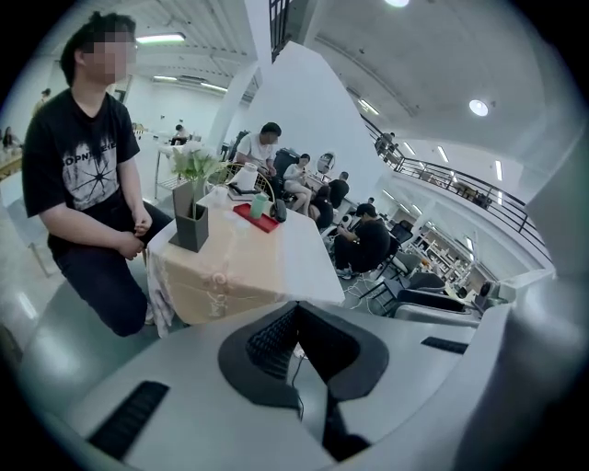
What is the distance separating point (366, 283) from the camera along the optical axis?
190.5cm

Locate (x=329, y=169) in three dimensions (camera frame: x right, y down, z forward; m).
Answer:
(0.924, -1.733, 3.461)

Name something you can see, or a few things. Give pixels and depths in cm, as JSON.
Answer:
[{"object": "cup", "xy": [259, 205], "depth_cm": 57.0}]

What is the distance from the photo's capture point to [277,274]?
0.404 m

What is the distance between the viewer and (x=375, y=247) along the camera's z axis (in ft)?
4.692

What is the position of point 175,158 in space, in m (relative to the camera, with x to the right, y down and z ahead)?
(-0.327, -0.206, 0.279)

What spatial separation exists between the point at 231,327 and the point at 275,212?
2.134 feet

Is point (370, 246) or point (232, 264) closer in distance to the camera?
point (232, 264)

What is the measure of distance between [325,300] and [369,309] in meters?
1.522

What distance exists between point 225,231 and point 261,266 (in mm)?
183

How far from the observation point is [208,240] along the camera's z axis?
0.383m

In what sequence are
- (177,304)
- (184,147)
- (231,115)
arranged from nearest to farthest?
(184,147) < (177,304) < (231,115)

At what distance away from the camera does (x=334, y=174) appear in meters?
3.548

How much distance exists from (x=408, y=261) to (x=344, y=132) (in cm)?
329.5

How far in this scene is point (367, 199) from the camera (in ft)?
13.199

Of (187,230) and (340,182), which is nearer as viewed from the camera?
(187,230)

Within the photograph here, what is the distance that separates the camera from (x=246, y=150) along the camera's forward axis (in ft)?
4.830

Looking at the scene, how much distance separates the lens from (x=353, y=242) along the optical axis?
1588 millimetres
